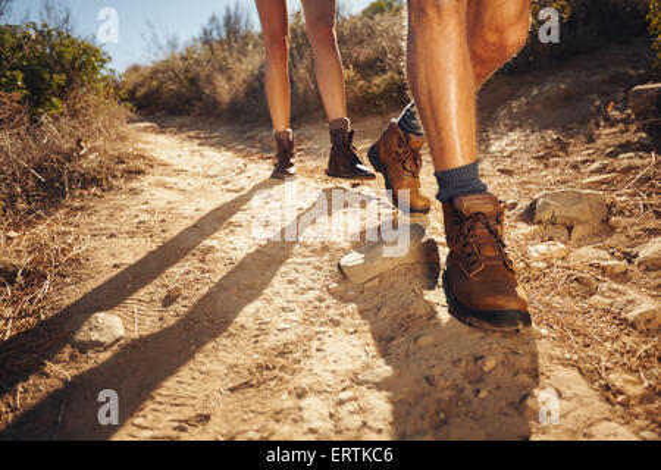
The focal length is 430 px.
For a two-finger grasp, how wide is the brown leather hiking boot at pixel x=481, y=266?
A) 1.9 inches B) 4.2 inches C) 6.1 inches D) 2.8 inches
B) 4.2 inches

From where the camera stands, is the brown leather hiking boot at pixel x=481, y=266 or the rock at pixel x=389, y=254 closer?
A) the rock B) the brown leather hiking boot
B) the brown leather hiking boot

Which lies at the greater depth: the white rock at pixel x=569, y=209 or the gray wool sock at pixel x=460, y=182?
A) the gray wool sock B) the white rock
B) the white rock

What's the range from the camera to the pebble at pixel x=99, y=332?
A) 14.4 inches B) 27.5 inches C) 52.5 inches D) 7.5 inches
B) 27.5 inches

